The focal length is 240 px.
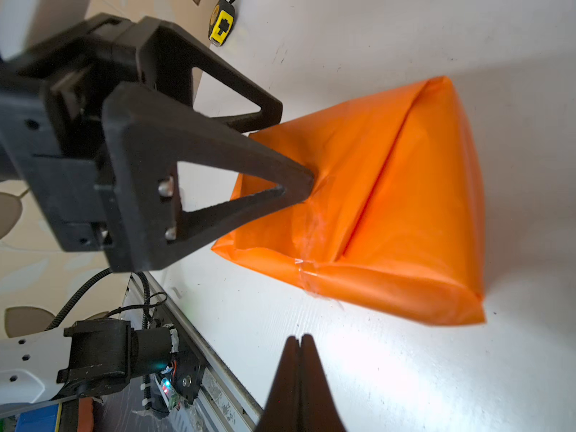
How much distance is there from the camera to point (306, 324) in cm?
26.0

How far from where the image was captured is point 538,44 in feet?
0.555

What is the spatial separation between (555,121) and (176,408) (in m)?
0.547

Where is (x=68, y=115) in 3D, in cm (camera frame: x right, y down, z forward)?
(-7.3, -3.1, 8.3)

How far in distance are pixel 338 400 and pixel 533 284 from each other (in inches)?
6.98

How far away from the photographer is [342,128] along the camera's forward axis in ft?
0.376

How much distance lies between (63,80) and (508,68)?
0.892 feet

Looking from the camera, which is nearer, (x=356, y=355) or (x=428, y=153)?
(x=428, y=153)

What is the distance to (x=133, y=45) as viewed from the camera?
0.099 metres

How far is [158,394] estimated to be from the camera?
0.400m

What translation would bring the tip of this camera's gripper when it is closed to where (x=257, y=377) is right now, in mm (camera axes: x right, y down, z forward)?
(-40, 131, 198)

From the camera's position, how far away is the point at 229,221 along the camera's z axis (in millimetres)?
113

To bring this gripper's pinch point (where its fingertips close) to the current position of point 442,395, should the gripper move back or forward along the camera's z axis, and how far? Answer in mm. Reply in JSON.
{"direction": "forward", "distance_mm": 76}

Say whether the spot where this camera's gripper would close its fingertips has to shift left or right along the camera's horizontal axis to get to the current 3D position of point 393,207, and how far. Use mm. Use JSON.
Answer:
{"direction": "right", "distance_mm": 34}

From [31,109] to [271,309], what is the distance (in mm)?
268

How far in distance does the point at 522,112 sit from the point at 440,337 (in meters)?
0.166

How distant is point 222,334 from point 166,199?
12.28 inches

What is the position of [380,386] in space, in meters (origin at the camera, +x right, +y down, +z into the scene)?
(0.078, 0.132, 0.201)

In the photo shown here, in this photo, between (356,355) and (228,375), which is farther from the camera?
(228,375)

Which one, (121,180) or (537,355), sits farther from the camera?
(537,355)

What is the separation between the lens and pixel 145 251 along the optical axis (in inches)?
4.01

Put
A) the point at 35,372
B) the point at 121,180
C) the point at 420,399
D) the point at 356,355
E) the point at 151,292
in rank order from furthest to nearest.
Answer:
the point at 151,292 → the point at 35,372 → the point at 356,355 → the point at 420,399 → the point at 121,180

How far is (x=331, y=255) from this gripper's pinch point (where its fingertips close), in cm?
3.7

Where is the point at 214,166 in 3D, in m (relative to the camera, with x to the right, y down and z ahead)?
(-0.028, -0.018, 0.093)

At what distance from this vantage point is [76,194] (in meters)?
0.089

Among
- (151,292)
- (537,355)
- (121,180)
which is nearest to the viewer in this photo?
(121,180)

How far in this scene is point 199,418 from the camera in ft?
1.147
